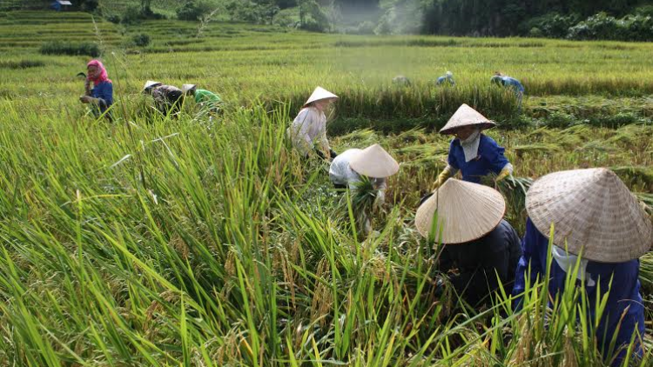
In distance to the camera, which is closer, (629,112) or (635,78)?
(629,112)

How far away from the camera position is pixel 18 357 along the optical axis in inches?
40.4

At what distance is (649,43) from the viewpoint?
1897 centimetres

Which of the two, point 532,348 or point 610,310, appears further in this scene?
point 610,310

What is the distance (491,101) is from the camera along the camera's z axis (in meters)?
6.99

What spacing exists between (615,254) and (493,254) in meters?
0.59

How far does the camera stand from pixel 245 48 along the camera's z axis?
69.6 ft

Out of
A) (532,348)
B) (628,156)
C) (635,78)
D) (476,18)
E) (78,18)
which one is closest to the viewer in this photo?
(532,348)

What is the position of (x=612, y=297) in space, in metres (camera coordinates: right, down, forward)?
(1.05, 0.42, 1.48)

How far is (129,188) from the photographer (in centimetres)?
160

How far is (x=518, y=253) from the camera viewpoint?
2125 millimetres

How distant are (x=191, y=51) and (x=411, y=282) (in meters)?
20.4

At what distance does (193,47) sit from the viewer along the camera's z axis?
21.0 m

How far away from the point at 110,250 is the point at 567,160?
4468mm

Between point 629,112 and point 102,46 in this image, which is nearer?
point 102,46

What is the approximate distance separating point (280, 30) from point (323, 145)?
32.9 meters

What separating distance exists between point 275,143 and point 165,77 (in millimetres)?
10648

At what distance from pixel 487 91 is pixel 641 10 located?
26.6m

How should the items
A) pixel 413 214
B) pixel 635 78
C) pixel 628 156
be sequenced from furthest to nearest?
pixel 635 78, pixel 628 156, pixel 413 214

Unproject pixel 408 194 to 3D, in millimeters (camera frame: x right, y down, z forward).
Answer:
(713, 94, 3486)

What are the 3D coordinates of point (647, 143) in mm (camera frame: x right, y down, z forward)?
(4094, -505, 5137)

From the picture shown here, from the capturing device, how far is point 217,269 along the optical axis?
137 centimetres

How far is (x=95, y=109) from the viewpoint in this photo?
459cm
